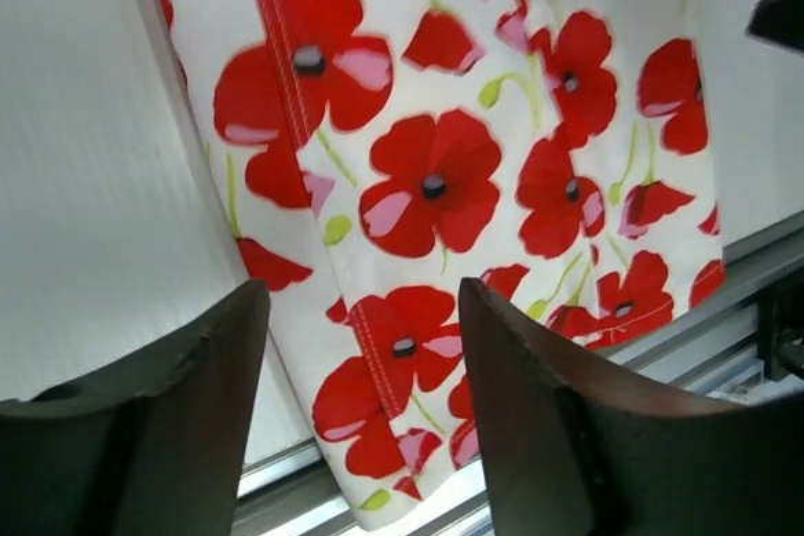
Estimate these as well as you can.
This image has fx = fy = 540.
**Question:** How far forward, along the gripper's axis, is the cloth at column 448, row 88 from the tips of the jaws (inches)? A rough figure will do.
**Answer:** It's 4 inches.

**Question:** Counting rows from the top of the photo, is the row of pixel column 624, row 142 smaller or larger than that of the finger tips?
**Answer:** The row number is smaller for pixel column 624, row 142.

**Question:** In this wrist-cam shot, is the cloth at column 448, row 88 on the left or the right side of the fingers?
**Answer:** Right.

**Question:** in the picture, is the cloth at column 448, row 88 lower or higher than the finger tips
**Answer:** The cloth at column 448, row 88 is higher in the picture.

